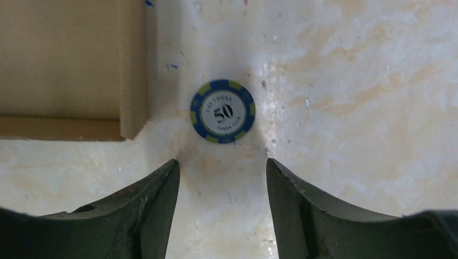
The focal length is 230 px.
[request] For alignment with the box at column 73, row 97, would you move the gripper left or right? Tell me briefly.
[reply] The answer is left.
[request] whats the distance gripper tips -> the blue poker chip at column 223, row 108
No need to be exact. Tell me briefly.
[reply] Something like 0.03 m.
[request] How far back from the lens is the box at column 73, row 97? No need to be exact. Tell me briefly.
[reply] 0.13 m.
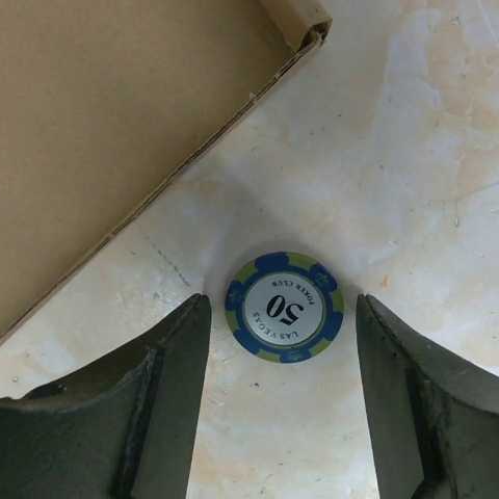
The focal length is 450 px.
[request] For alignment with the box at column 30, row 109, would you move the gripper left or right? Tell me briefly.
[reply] The answer is left.
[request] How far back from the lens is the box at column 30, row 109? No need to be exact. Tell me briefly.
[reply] 0.14 m.
